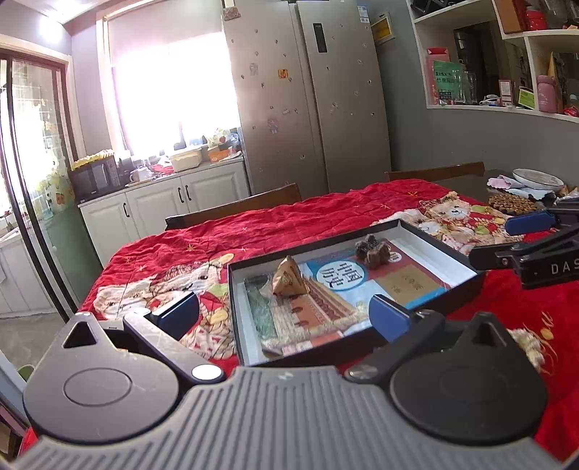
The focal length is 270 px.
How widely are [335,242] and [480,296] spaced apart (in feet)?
0.836

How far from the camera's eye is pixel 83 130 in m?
1.767

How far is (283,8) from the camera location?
1.180 metres

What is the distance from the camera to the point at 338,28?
127.7 centimetres

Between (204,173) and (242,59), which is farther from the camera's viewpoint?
(204,173)

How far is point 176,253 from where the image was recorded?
567 millimetres

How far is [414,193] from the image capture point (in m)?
0.675

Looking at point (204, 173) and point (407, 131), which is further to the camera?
point (204, 173)

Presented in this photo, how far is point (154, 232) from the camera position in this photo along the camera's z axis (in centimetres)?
183.8

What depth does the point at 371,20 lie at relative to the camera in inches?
53.28

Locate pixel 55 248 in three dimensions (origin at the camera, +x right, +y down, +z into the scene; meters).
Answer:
(-1.710, 0.142, 1.445)

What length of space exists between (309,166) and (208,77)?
4.149 ft

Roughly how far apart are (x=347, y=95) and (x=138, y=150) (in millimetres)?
1786

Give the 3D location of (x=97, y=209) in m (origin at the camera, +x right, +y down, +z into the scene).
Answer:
(-1.450, -0.157, 1.687)

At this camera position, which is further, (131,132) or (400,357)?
(131,132)

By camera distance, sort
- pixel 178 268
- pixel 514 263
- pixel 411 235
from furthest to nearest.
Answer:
pixel 178 268 > pixel 411 235 > pixel 514 263

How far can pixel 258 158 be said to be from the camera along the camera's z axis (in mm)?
1483

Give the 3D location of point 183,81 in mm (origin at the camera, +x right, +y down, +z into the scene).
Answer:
(-878, -1257, 1916)

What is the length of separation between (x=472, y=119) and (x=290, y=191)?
939mm

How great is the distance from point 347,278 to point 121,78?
99.15 inches

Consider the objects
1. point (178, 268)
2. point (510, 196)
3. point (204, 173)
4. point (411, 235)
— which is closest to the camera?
point (411, 235)

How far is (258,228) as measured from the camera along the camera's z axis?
61.8 centimetres

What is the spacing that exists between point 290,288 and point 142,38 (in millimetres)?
2516
